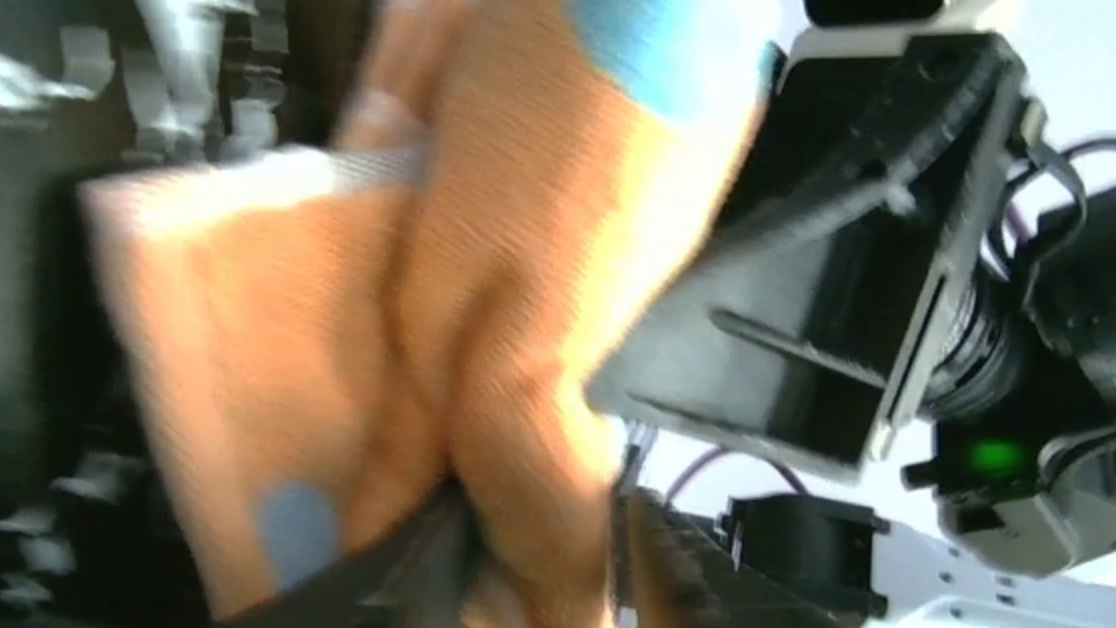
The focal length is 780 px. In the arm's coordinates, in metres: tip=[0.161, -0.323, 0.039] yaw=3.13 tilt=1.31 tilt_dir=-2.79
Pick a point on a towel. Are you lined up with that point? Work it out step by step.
Towel: at (369, 321)
Going straight down, the gripper lands at: (376, 480)
Gap right in the image: about -0.012 m
Gap up in the image: about 0.041 m
Image right, in the arm's axes = (cos(yaw), sin(yaw)) = (cos(3.13), sin(3.13)) = (-1.000, 0.012)
Image up, in the arm's axes = (-sin(yaw), cos(yaw)) = (-0.012, -1.000)
Move = gap right * image right + gap up * image up = -0.012 * (-1.000, 0.012) + 0.041 * (-0.012, -1.000) = (0.012, -0.041) m
Target = tip + move = (0.161, -0.323) + (0.012, -0.041) = (0.173, -0.364) m
Length of the move = sqrt(0.012^2 + (-0.041)^2) = 0.043 m
Lined up (within 0.02 m)? 0.043 >= 0.02, so no
